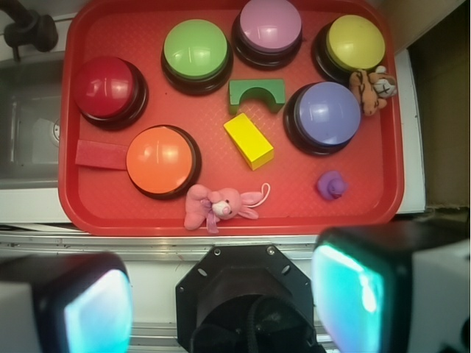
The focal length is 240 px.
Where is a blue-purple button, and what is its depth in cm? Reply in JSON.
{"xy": [325, 115], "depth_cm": 26.2}
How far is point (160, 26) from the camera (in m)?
0.298
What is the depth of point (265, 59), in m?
0.278
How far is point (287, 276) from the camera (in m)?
0.268
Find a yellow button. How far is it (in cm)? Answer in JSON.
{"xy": [355, 43], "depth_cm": 26.8}
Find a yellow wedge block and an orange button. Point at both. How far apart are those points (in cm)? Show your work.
Yellow wedge block: at (249, 140), depth ≈ 27.6 cm
Orange button: at (161, 159), depth ≈ 25.7 cm
Offset across the image ≈ 9.8 cm
Depth offset = 27.6 − 25.7 = 1.9 cm
Distance = √(offset across the image² + depth offset²) = √(9.8² + 1.9²) = 10.0 cm
